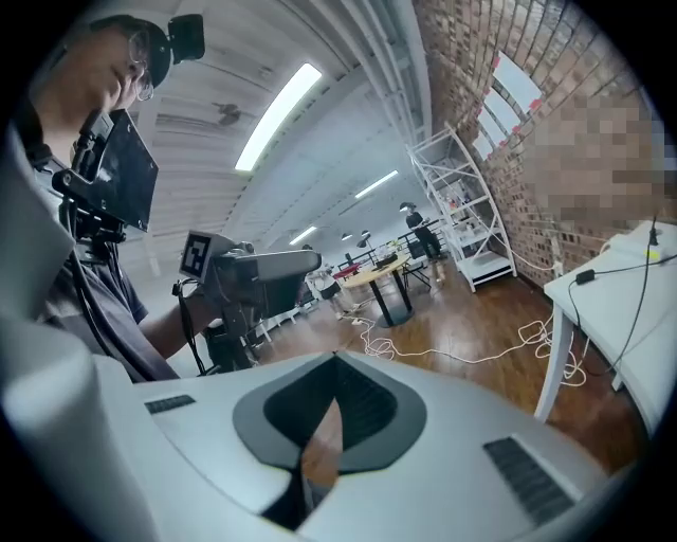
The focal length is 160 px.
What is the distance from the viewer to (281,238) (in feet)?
15.670

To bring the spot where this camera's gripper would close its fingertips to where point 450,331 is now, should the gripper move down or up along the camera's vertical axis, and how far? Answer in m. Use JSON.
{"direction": "down", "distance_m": 0.525}

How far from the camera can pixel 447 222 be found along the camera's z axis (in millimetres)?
1570

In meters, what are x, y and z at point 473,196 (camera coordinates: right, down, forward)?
(1.840, -0.981, 1.673)

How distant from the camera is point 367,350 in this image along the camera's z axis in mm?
1610

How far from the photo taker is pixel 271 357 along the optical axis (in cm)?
246.0

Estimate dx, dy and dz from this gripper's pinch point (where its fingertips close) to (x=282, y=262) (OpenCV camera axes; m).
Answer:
(-0.055, -0.061, 0.071)

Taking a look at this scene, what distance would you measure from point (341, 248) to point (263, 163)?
2990 millimetres

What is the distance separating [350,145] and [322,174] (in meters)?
0.843

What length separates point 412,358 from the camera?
1201 millimetres

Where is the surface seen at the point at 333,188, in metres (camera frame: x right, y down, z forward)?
(-0.092, -2.003, 3.769)

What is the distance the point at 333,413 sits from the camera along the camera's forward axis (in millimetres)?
1000

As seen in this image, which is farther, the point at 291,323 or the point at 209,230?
the point at 291,323

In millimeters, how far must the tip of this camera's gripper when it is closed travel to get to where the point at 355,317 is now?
2655

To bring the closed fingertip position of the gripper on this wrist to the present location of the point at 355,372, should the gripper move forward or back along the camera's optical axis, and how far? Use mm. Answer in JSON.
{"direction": "back", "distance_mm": 23}

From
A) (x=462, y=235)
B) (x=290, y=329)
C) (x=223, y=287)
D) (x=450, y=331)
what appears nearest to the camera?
(x=223, y=287)

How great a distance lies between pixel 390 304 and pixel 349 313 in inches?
32.20

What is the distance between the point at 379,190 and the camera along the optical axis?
4.147m

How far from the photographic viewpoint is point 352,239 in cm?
447.2

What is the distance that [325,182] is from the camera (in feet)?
11.140

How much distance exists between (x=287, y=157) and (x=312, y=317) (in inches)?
127.70

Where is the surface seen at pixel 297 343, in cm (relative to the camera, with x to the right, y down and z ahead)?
(-68.6, 129.3, 258.3)

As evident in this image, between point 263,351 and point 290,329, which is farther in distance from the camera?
point 290,329

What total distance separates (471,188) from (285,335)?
421.1 cm

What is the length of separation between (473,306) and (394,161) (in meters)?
3.634

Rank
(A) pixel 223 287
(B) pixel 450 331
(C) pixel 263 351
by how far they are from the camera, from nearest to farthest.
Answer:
(A) pixel 223 287 → (B) pixel 450 331 → (C) pixel 263 351
